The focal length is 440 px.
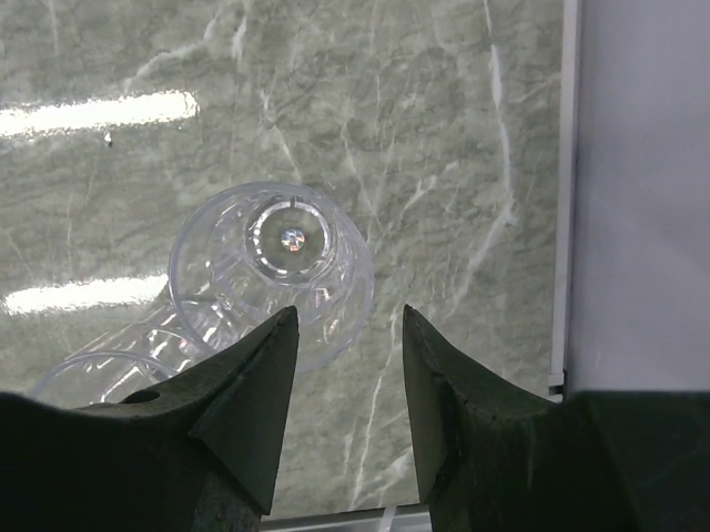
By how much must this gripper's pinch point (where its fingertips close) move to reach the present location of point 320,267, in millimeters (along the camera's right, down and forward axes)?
(-22, -16, 121)

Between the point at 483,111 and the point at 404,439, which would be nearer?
the point at 483,111

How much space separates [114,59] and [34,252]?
0.404ft

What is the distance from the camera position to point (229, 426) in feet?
0.25

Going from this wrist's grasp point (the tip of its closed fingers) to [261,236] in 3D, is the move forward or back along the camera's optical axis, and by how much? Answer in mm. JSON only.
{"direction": "forward", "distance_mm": 113}

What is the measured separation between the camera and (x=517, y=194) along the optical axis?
26.6cm

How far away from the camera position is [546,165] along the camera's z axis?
26.2cm

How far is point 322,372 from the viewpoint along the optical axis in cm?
29.1

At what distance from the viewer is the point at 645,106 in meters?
0.22

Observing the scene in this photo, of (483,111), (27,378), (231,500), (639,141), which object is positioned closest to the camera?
(231,500)

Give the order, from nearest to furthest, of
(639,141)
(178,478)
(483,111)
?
(178,478), (639,141), (483,111)

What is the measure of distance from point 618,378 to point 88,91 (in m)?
0.36

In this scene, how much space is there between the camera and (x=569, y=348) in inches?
12.35

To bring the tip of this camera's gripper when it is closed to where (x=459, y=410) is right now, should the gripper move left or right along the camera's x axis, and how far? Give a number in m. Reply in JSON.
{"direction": "right", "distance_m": 0.020}

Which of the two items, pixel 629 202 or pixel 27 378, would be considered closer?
pixel 629 202

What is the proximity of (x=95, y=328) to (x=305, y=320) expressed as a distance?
132 millimetres

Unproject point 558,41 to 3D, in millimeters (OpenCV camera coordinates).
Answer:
(110, -125, 243)

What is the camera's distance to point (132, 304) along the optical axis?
27.0cm

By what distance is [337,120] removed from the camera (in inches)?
9.73

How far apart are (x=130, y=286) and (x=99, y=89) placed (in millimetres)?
114

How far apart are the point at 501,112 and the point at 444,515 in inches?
9.02

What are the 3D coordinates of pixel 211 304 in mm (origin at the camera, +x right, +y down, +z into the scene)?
(-95, 25, 272)

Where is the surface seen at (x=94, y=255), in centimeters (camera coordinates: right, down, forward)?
(-16.2, -0.5, 26.0)

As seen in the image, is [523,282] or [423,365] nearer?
[423,365]

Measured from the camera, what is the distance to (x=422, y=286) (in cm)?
27.8

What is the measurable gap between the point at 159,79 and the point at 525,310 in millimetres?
260

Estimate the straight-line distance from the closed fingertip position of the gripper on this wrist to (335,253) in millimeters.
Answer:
122
